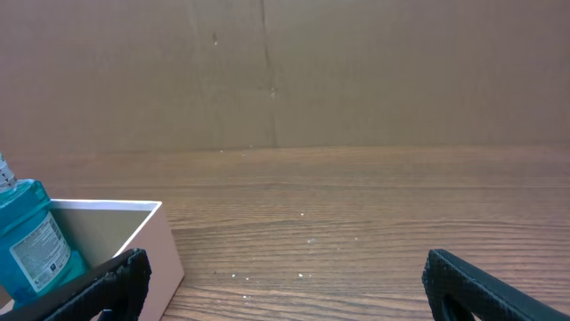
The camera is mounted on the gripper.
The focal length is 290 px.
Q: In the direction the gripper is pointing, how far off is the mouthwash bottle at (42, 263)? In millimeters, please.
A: About 138mm
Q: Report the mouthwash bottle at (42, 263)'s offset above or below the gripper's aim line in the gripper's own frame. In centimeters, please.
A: 13.7cm down
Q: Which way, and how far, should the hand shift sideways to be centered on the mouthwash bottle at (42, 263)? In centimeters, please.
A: 23.5cm left
